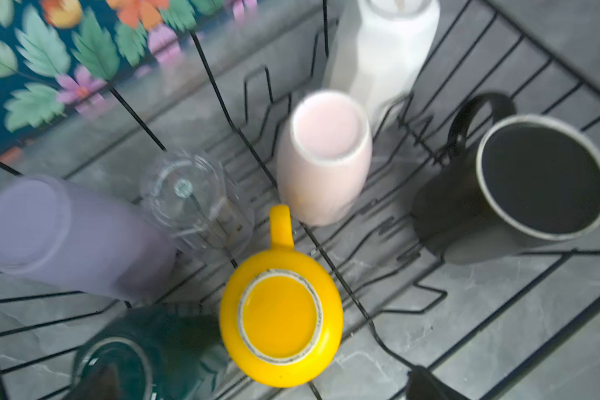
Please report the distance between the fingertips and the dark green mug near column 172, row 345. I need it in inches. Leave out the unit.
4.1
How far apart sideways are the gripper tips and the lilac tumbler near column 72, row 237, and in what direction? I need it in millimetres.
114 to the left
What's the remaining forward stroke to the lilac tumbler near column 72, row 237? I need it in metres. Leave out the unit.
0.096
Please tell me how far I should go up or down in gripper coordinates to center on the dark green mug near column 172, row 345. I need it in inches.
2.4 down
